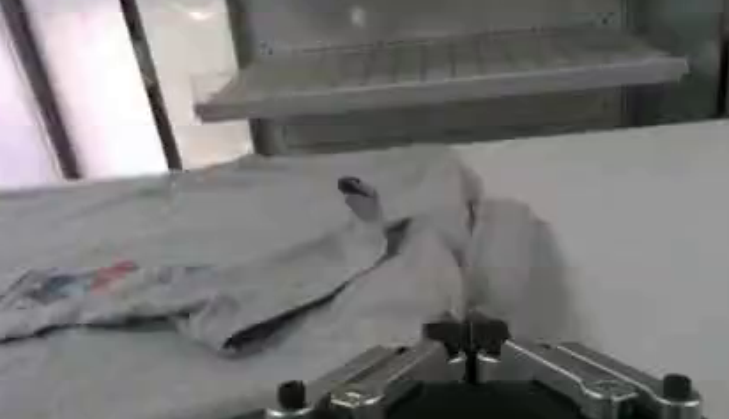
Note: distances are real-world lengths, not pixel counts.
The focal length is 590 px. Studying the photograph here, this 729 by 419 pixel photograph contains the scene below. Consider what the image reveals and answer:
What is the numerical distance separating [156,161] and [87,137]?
213 millimetres

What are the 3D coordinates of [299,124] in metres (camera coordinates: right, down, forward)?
(-0.153, -0.208, 1.476)

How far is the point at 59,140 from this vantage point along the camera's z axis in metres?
1.89

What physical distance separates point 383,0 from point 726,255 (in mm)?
1183

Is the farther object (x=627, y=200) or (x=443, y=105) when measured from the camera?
(x=443, y=105)

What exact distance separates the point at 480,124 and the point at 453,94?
1.279ft

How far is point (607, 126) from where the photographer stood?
136.6cm

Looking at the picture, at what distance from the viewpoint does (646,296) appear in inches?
11.50

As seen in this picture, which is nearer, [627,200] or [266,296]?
[266,296]

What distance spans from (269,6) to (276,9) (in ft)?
0.06

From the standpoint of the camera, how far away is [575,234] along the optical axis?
36.3cm

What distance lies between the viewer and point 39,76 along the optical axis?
5.962 feet

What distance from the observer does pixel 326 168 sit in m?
0.52

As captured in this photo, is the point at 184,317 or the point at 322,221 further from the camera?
the point at 322,221

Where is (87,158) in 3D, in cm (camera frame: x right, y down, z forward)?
(-83.0, -15.6, 191.3)

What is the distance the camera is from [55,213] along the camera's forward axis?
0.53 m

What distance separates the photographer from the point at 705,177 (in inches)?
16.01
